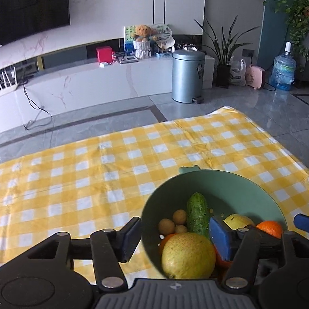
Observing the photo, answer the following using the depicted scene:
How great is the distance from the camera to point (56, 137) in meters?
1.31

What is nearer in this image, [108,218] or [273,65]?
[108,218]

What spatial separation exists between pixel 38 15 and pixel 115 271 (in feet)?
5.88

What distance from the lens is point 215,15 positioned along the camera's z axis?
5.463 ft

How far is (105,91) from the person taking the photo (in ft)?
5.25

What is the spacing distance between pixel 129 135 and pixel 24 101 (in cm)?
133.5

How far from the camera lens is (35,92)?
1389 mm

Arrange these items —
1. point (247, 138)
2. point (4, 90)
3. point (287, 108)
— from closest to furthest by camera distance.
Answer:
1. point (247, 138)
2. point (4, 90)
3. point (287, 108)

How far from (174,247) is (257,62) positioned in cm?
253.2

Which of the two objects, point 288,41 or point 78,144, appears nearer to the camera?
point 78,144

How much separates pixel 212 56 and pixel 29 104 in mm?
1685

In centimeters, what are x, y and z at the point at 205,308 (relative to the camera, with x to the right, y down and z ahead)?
(1.3, 4.2, 4.5)

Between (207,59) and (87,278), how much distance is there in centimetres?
183.0

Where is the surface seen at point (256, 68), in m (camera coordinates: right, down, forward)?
(1.000, -0.885, 1.822)

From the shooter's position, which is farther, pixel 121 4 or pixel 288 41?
pixel 288 41

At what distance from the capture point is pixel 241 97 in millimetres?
1745

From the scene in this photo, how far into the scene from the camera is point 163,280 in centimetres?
5.8

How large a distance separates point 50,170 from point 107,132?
35.05 inches

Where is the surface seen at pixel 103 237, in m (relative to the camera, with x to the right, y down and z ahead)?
(-0.025, 0.039, 0.094)

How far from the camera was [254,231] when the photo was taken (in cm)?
9.2

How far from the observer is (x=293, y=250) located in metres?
0.07

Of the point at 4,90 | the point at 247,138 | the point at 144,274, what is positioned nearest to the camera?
the point at 144,274

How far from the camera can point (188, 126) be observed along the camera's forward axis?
568 mm
